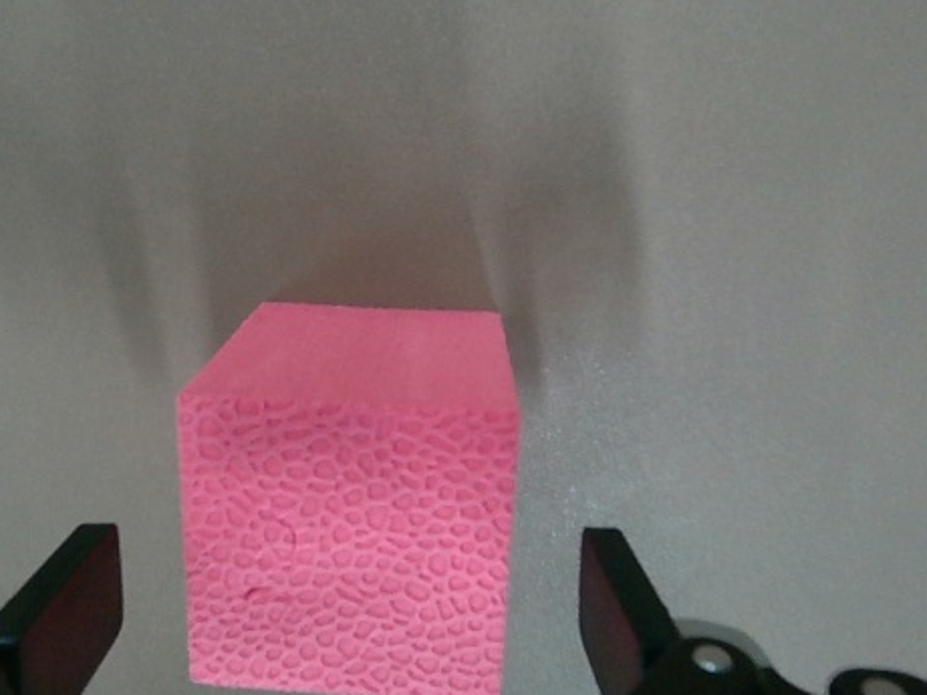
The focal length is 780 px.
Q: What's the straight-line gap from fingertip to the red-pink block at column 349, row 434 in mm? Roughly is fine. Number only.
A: 46
